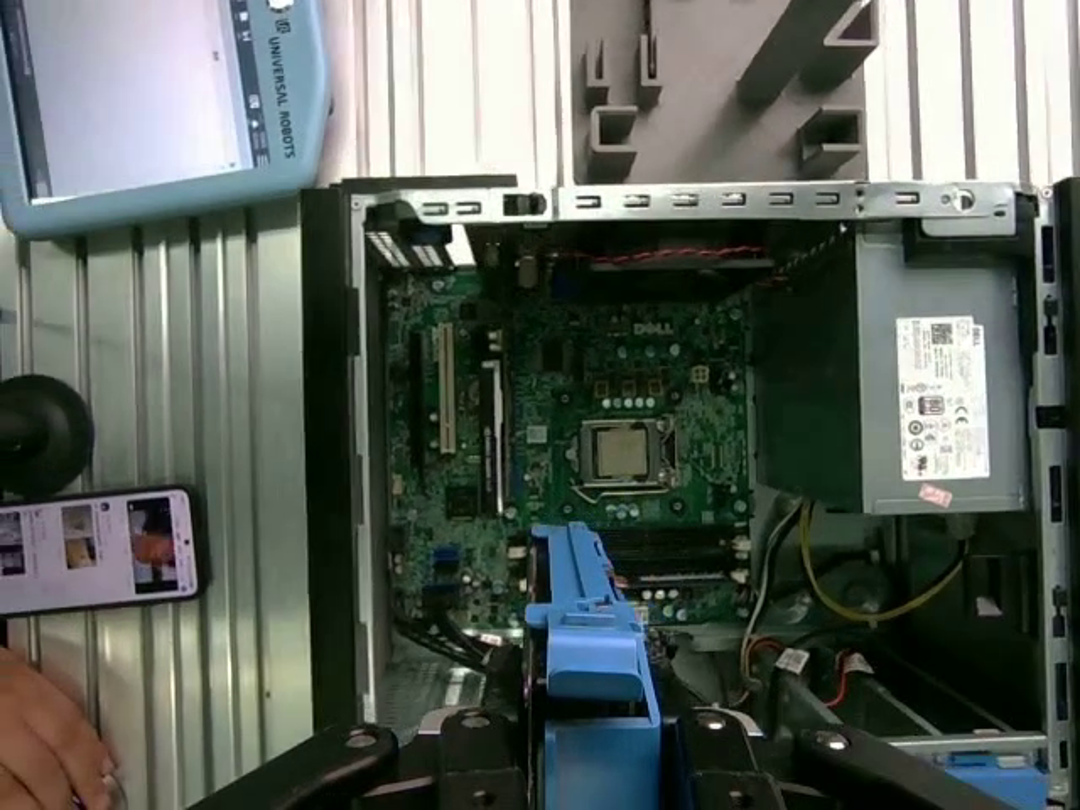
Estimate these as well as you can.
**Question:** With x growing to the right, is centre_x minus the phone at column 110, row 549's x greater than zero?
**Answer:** yes

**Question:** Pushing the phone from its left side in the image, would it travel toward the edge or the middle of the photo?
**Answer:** the middle

